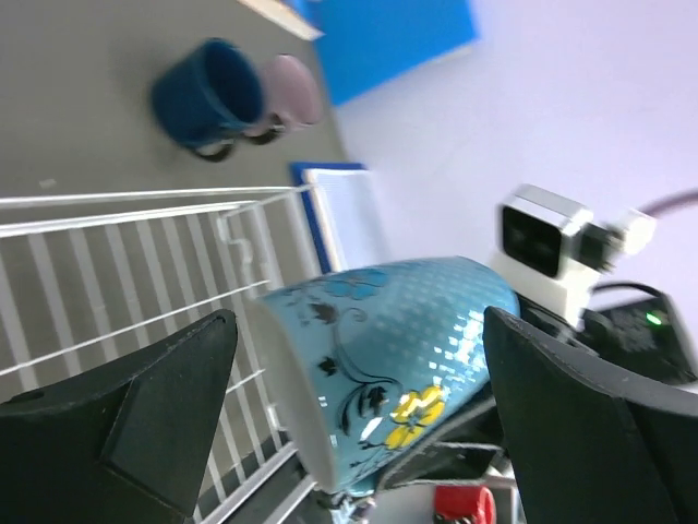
Does the teal-blue mug seen at 374,354 fail to be farther from the camera than the navy mug seen at 207,98?
=> yes
Pushing the teal-blue mug seen at 374,354 away from the navy mug seen at 207,98: left or right, camera view?
=> right
To get the navy mug seen at 207,98 sharp after focusing on the teal-blue mug seen at 374,354, would the focus have to move farther out?
=> yes
If you read the image row by row starting at the top edge, which of the teal-blue mug seen at 374,354 or the navy mug seen at 207,98 comes up first?
=> the navy mug
If the image is covered over from the top downward, is the navy mug seen at 207,98 hidden before the teal-blue mug seen at 374,354?
=> yes
Using column numbers that increase to the right, is the column of the navy mug seen at 207,98 the bigger number compared with the teal-blue mug seen at 374,354?
=> no
